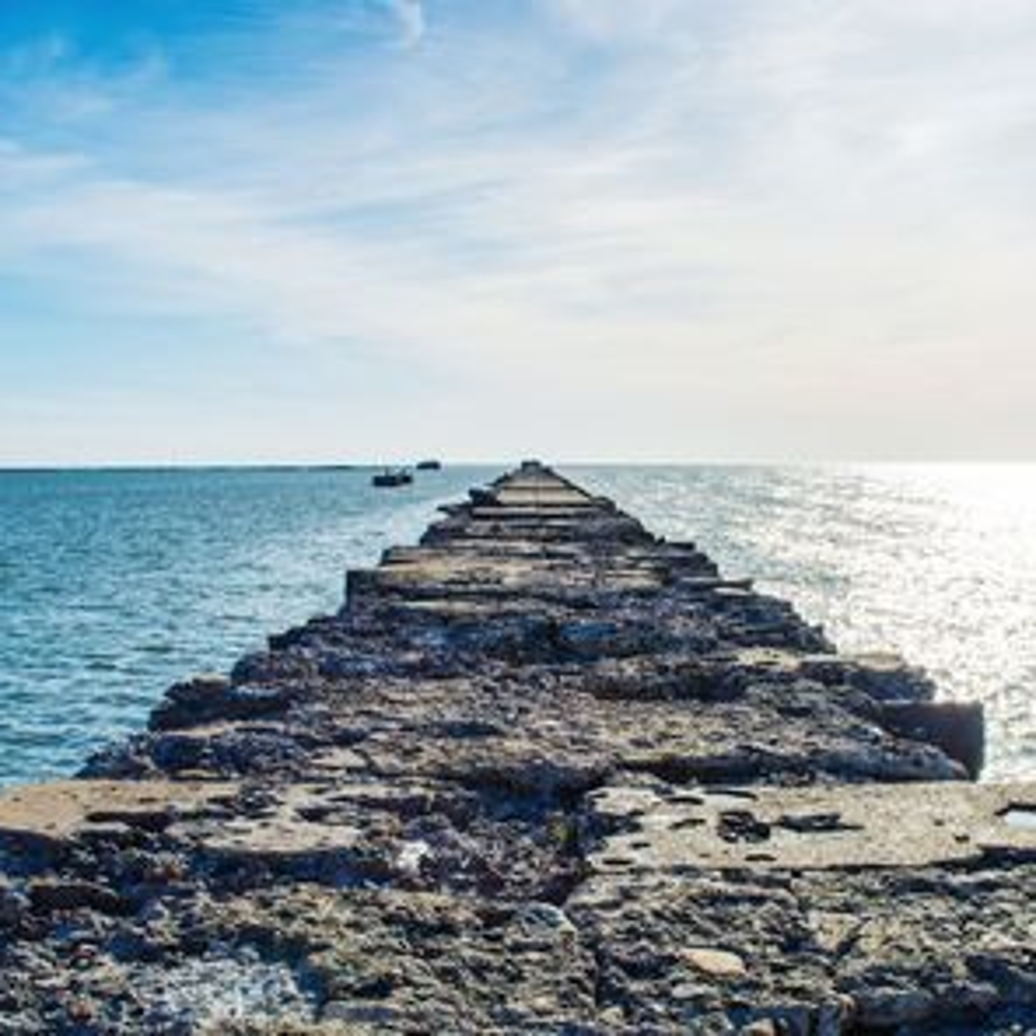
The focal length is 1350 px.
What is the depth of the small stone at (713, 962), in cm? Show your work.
Endpoints: (679, 955), (747, 969)
Physical size ≈ 14.9 cm
Apparent size = sqrt((747 - 679)^2 + (969 - 955)^2) = 69 px
Depth = focal length * physical size / apparent size = 1350 * 14.9 / 69 = 291.5 cm
